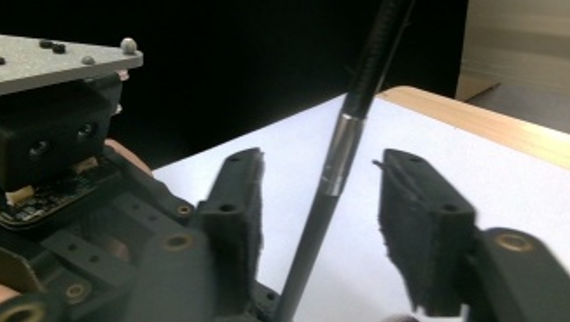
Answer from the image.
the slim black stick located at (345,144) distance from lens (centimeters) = 8.2
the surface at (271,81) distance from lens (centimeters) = 124.1
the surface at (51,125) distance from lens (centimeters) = 13.1
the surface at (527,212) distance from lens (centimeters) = 31.5
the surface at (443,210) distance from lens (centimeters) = 7.0
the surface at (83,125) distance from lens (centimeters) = 14.3
